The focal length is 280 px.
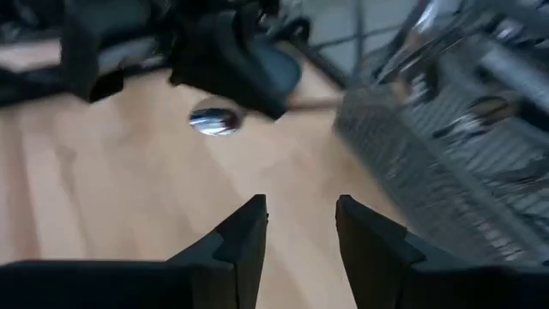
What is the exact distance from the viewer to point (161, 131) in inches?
17.91

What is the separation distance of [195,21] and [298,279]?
29.1 centimetres

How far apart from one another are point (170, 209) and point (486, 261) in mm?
377

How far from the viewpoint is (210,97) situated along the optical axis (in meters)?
0.21

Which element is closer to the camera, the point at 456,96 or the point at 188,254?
the point at 188,254

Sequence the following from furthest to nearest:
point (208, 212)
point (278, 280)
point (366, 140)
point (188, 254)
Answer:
point (366, 140) > point (208, 212) > point (278, 280) > point (188, 254)

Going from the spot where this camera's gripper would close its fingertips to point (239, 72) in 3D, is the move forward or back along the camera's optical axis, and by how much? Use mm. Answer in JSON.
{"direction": "forward", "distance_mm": 83}

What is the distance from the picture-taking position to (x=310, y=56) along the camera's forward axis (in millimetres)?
629

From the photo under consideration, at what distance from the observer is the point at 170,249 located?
335 mm

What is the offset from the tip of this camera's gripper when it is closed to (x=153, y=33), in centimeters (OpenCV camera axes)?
(-8.2, -9.1, 5.2)

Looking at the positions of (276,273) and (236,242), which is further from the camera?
(276,273)

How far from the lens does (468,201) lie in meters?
0.29

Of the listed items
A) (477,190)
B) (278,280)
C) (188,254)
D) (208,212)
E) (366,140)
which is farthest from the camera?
(366,140)

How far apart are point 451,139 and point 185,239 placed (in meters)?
0.36

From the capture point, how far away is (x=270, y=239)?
1.172 ft

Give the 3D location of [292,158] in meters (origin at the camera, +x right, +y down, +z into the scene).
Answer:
(0.027, 0.004, 0.448)

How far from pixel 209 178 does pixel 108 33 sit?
0.950ft

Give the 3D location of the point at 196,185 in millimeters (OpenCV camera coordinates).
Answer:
(-114, 43, 396)

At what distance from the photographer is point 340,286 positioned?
0.33m

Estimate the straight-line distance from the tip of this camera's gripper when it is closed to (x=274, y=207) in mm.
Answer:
283

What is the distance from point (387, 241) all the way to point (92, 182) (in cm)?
42.4

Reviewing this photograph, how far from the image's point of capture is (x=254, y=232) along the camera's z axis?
0.07 metres

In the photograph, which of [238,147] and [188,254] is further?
[238,147]

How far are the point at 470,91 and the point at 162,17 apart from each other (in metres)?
0.35

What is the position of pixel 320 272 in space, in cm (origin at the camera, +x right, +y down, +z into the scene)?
(5.4, 14.3, 33.7)

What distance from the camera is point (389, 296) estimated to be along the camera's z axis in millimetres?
65

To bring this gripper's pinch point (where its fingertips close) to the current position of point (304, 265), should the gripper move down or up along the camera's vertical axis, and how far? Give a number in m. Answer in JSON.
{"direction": "down", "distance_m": 0.117}
